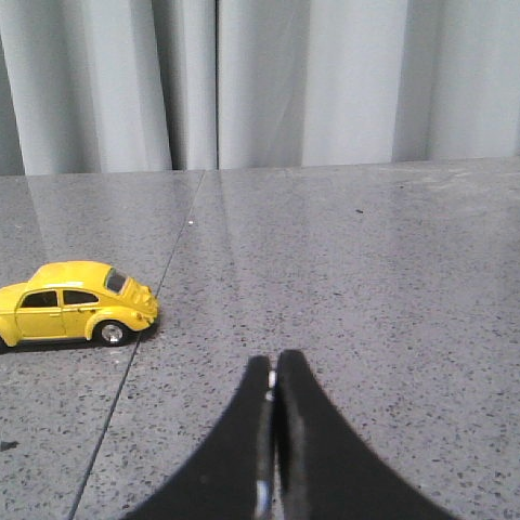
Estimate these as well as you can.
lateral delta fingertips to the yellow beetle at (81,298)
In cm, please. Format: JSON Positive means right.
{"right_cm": -11.2}
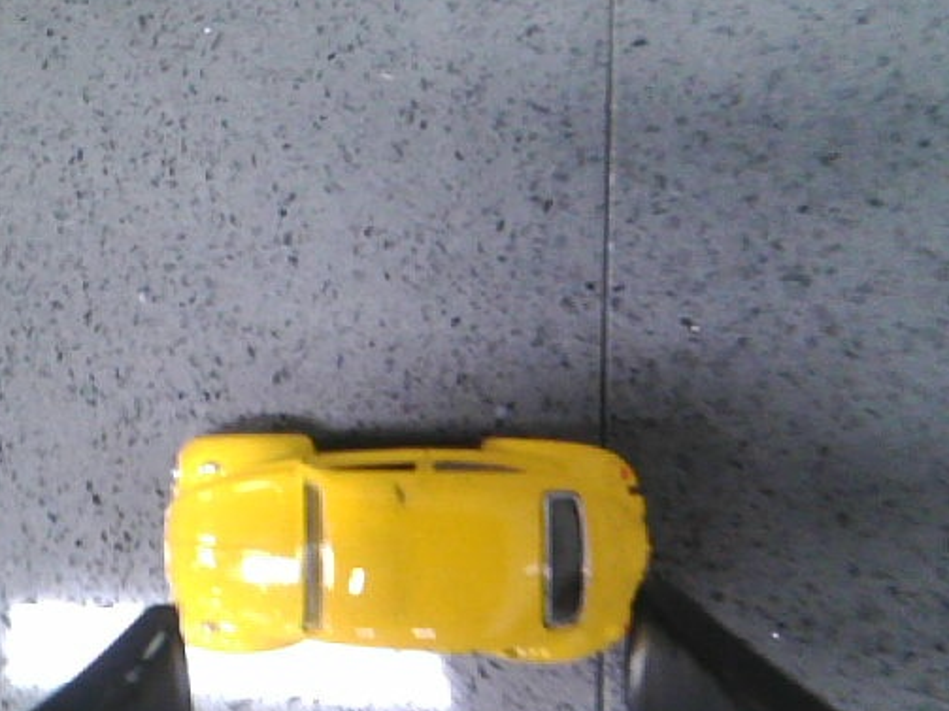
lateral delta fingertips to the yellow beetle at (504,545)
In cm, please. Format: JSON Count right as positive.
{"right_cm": 1.7}
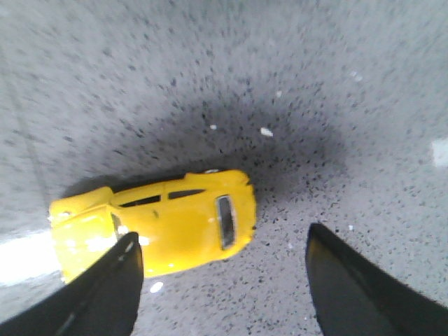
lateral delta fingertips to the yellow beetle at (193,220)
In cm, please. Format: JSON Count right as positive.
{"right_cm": -1.6}
